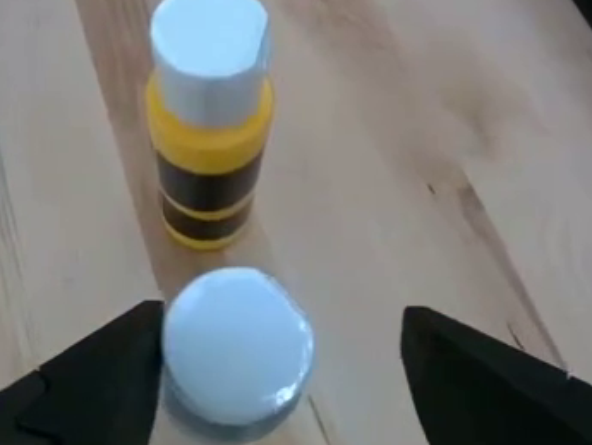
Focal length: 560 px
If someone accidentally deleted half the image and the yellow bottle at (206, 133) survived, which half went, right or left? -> right
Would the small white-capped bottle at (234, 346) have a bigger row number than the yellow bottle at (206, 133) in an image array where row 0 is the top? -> yes
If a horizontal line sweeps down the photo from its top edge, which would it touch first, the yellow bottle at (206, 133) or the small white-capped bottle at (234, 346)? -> the yellow bottle
